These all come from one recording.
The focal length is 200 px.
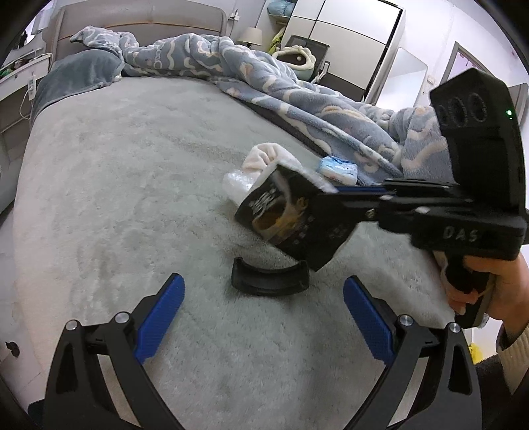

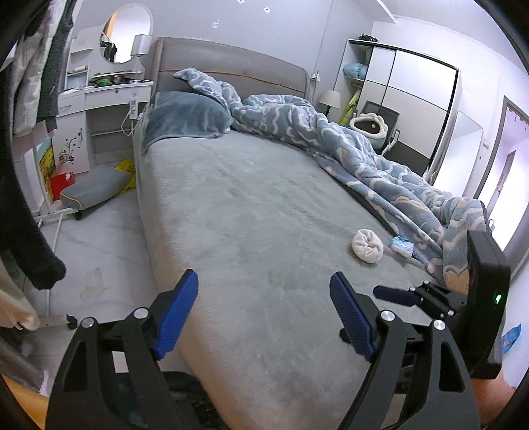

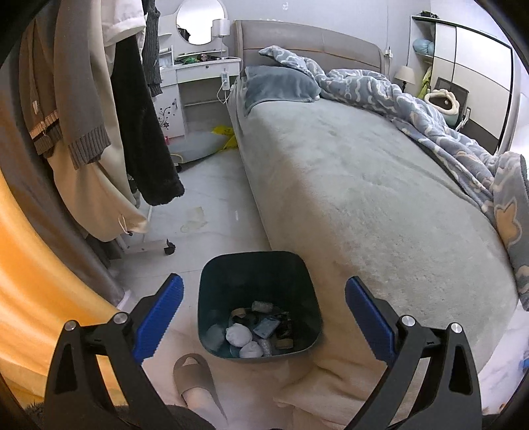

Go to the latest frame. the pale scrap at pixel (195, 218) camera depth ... 35.7 inches.
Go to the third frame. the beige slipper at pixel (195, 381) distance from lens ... 16.7 inches.
